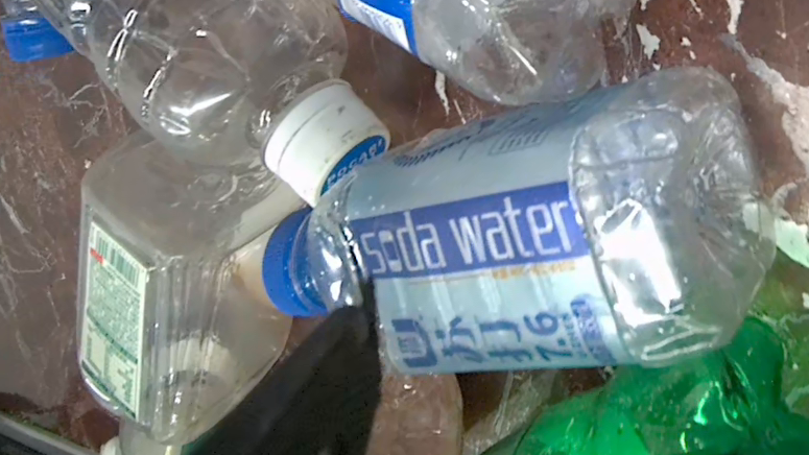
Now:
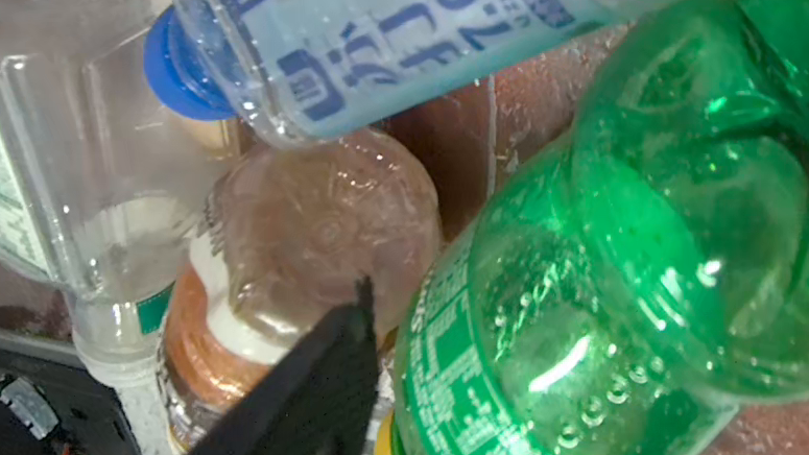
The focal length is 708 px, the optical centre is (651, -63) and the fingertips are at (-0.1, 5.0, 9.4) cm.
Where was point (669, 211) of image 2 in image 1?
out of view
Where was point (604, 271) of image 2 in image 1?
out of view
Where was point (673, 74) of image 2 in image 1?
[673, 397]
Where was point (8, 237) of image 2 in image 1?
[112, 380]
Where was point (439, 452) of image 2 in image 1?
out of view
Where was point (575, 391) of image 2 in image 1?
out of view
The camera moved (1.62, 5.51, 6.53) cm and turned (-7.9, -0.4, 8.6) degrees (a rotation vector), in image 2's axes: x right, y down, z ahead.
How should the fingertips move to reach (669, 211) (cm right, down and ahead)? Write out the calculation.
Same point in image 1: out of view, so can't triangulate
Depth by eye ≈ 10.3 cm
Right of the camera ≈ 0.3 cm
Down from the camera ≈ 3.7 cm
From the fingertips = (right, down, depth) - fingertips = (0.3, 3.7, 10.3) - (-0.1, 5.0, 9.4) = (0.4, -1.3, 0.9) cm
Between the fingers? maybe
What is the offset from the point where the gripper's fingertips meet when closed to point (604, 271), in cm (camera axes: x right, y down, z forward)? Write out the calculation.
Same point in image 1: out of view, so can't triangulate
Depth by eye ≈ 10.8 cm
Right of the camera ≈ -0.7 cm
Down from the camera ≈ 4.8 cm
From the fingertips = (right, down, depth) - fingertips = (-0.7, 4.8, 10.8) - (-0.1, 5.0, 9.4) = (-0.6, -0.2, 1.4) cm
Between the fingers? maybe
